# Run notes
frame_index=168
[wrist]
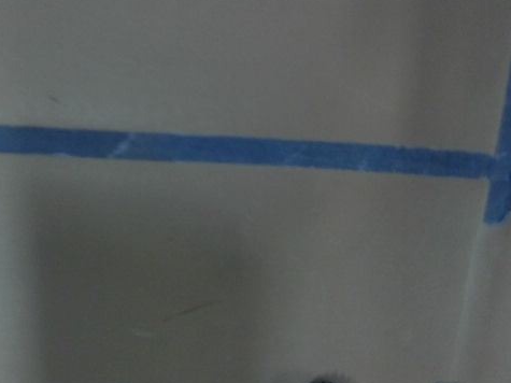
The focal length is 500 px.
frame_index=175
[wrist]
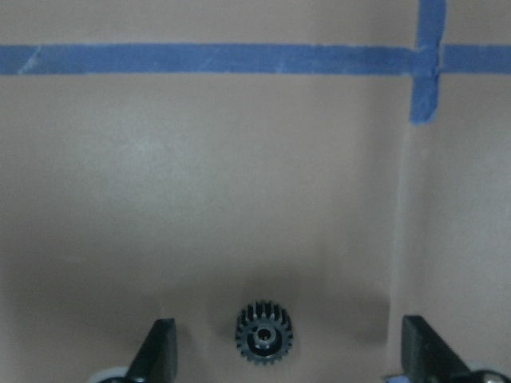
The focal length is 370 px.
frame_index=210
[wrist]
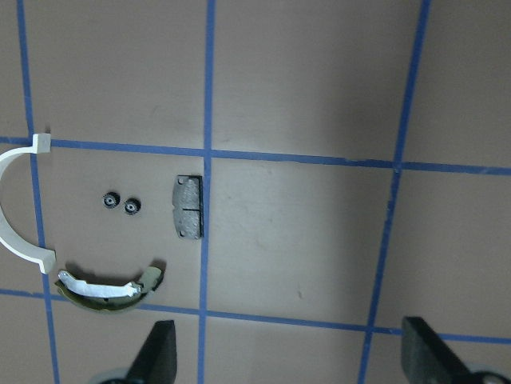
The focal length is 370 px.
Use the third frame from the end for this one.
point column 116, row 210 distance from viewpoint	17 centimeters
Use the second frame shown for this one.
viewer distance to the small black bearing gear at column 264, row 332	14 centimeters
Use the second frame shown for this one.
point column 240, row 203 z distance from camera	14 centimeters
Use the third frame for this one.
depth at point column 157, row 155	50 centimeters
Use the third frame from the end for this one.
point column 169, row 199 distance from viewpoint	17 centimeters
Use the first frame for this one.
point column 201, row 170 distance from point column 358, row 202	5 centimeters
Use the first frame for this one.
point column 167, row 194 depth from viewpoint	17 centimeters
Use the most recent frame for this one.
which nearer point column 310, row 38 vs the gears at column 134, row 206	point column 310, row 38
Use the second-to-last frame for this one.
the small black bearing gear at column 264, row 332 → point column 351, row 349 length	4 centimeters
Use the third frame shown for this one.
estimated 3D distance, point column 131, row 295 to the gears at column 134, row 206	13 centimeters
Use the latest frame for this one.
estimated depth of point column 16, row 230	55 centimeters
